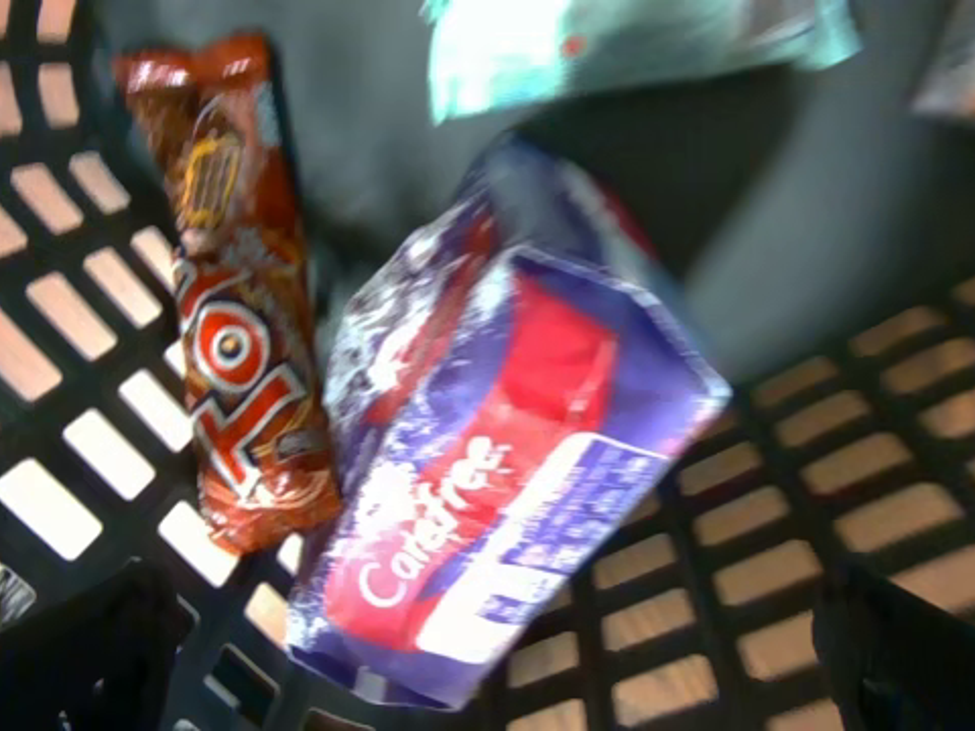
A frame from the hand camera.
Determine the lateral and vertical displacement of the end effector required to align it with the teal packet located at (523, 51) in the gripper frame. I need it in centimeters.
Right 0.9 cm, up 7.0 cm
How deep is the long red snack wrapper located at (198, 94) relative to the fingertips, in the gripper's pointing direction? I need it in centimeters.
Roughly 16.1 cm
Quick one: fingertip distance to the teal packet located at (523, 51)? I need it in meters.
Roughly 0.153 m
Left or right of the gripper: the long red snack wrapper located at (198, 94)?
Left
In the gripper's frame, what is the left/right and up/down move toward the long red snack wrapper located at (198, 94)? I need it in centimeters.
Left 9.6 cm, up 5.8 cm
